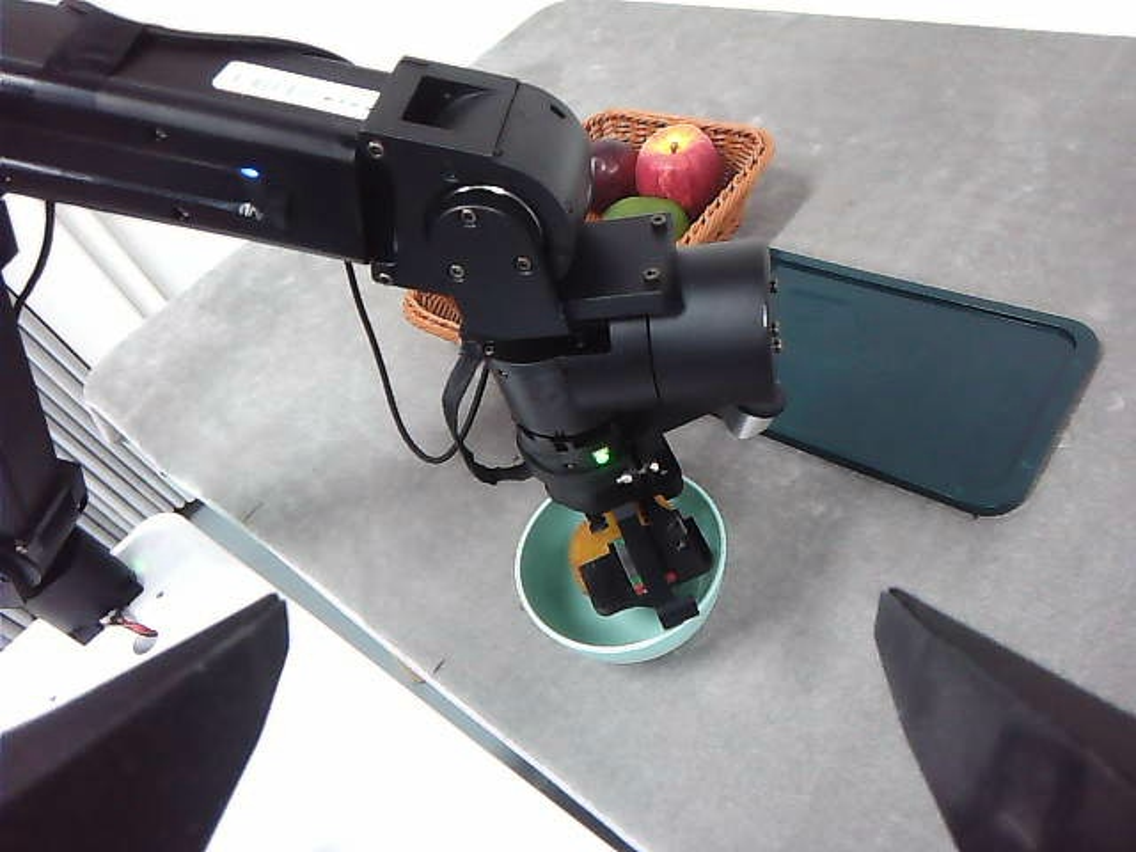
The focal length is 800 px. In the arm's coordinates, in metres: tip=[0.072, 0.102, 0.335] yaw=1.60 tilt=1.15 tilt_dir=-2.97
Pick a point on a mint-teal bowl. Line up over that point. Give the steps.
Mint-teal bowl: at (574, 613)
Going straight down, the gripper lands: below the picture
Error right in the picture ~ -0.094 m
Error up in the picture ~ 0.177 m
Picture right, in the arm's axes = (cos(yaw), sin(yaw)) = (cos(1.60), sin(1.60)) = (-0.029, 1.000)
Picture up, in the arm's axes = (-sin(yaw), cos(yaw)) = (-1.000, -0.029)
Move = error right * picture right + error up * picture up = -0.094 * (-0.029, 1.000) + 0.177 * (-1.000, -0.029) = (-0.174, -0.099) m
Target = tip + move = (0.072, 0.102) + (-0.174, -0.099) = (-0.102, 0.003) m
Distance to move = sqrt((-0.174)**2 + (-0.099)**2) = 0.200 m
Lined up already (within 0.02 m)? 0.200 >= 0.02, so no
